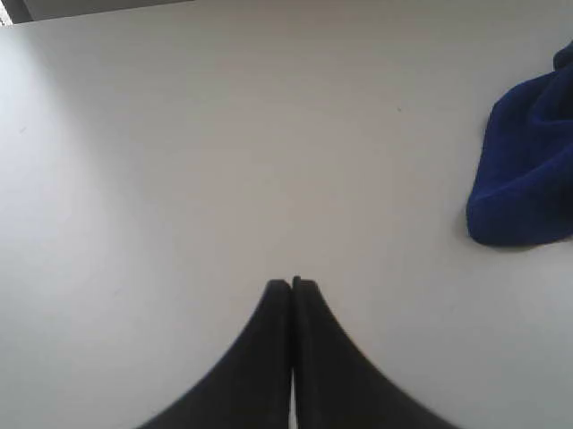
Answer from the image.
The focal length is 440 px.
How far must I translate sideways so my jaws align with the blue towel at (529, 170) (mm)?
Right 173 mm
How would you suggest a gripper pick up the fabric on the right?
Pinch a raised fold and lift gently
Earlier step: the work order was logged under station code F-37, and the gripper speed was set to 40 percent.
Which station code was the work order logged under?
F-37
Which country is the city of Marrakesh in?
Marrakesh is in Morocco.
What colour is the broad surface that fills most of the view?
Off-white
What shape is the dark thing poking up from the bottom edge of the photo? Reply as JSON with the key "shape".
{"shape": "triangular"}
